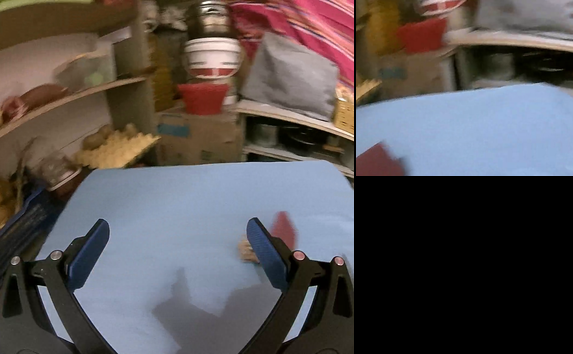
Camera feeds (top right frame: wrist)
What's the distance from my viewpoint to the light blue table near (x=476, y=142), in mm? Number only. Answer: 258
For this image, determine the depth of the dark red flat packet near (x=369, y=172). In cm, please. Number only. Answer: 18.3
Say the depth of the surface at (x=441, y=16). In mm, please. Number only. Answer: 843
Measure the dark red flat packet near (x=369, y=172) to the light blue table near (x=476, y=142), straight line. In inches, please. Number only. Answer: 6.1
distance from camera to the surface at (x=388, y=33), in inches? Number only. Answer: 32.9
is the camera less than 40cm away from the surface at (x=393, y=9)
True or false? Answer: False
